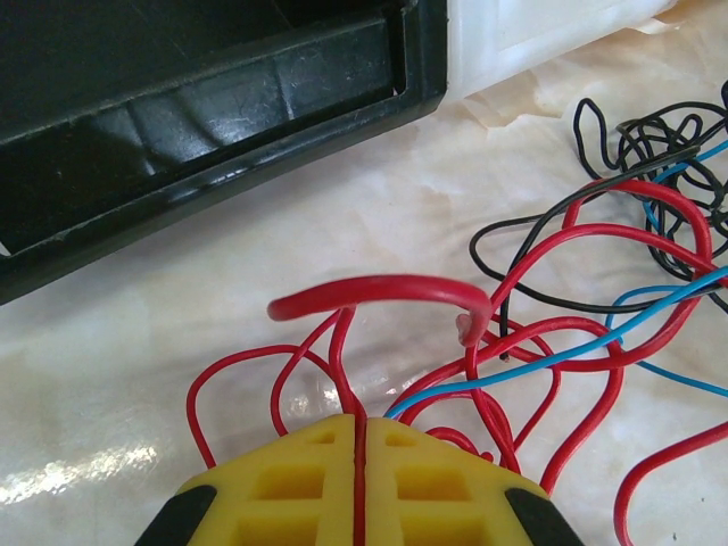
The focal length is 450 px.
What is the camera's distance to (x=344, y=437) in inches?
3.17

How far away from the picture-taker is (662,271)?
160mm

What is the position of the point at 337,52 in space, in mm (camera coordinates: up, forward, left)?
(49, 98, 4)

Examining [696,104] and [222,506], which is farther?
[696,104]

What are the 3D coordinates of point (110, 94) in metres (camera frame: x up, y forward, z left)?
(0.033, 0.080, 0.044)

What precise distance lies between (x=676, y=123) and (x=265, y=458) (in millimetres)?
210

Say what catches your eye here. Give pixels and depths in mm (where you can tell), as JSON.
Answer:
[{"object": "black bin", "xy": [228, 102], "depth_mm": 90}, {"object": "red strand", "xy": [361, 478]}]

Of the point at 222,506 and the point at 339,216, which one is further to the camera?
the point at 339,216

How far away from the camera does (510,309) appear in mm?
139

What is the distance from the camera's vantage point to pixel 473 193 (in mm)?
148

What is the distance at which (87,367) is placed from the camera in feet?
0.34

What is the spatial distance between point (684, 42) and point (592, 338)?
0.529ft

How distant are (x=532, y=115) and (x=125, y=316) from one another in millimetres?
152

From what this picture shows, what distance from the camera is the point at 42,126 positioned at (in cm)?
7.5

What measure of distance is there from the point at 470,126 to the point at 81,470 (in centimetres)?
15.1

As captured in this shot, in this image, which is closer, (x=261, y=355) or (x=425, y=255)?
(x=261, y=355)

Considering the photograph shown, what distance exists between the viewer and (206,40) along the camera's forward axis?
0.14 m

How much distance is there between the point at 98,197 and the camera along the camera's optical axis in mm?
84
